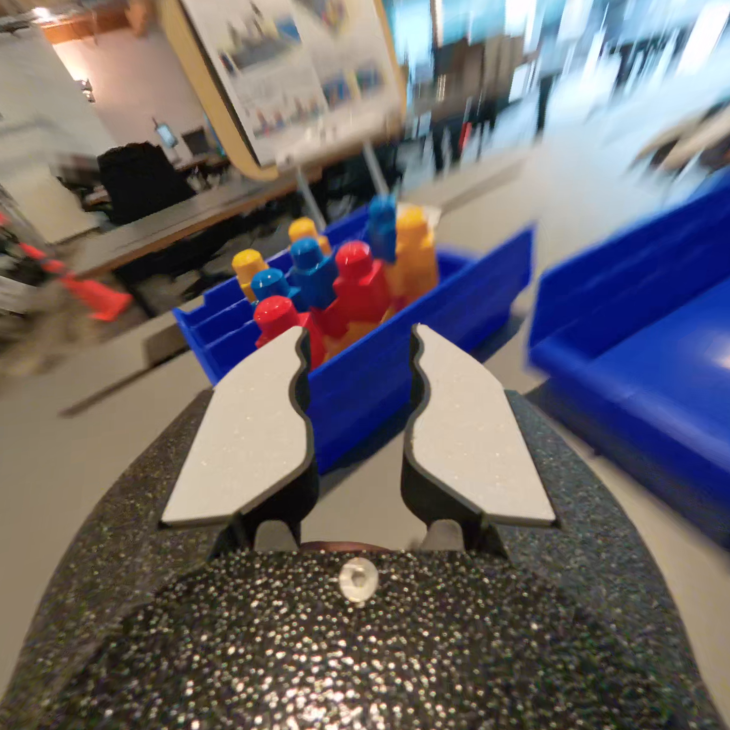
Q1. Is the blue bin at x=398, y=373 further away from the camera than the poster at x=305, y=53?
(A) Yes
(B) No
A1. (B) No

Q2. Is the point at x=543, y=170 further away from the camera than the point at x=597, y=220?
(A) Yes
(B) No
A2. (A) Yes

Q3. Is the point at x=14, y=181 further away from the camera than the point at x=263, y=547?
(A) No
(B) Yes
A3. (B) Yes

